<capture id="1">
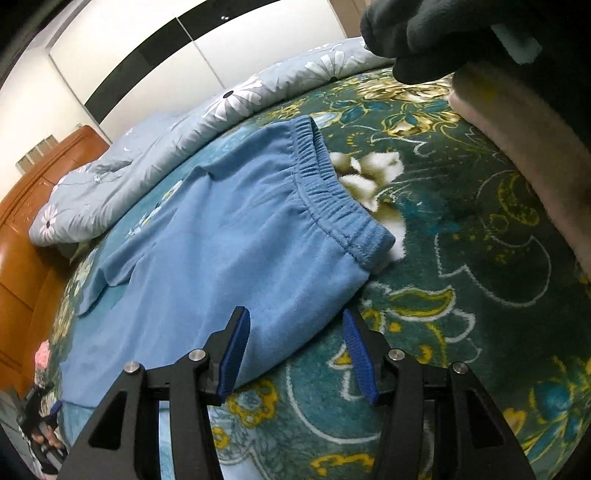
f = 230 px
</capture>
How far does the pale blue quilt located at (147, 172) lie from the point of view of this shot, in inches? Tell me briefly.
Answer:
It's 20.2 inches away.
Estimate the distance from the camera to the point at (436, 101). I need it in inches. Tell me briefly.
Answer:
Roughly 8.3 inches.
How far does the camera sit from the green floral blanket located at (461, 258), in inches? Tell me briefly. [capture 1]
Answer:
Looks like 4.2 inches.
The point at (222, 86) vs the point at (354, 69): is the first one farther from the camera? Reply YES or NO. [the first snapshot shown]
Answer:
YES
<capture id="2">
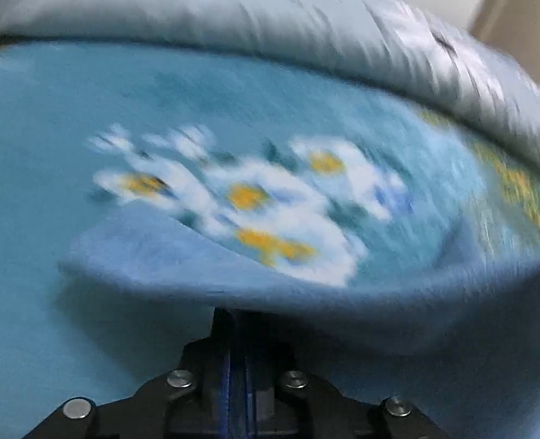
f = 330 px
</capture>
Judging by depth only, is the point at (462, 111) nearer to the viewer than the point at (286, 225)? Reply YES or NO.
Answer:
NO
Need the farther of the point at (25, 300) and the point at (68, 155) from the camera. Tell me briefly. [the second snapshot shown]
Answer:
My answer is the point at (68, 155).
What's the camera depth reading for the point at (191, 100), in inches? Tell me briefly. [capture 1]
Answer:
Around 49.9 inches.
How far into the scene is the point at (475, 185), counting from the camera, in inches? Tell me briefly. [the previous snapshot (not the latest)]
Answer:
4.9 inches, roughly.
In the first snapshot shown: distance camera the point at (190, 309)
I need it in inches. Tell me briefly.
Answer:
Depth: 6.3 inches.
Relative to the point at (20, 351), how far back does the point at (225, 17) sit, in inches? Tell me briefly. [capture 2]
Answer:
The point at (225, 17) is farther by 7.4 inches.
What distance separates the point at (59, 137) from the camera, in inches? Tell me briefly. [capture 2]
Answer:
7.7 inches from the camera.
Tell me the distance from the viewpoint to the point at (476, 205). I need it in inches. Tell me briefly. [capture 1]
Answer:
I'd estimate 4.6 inches.
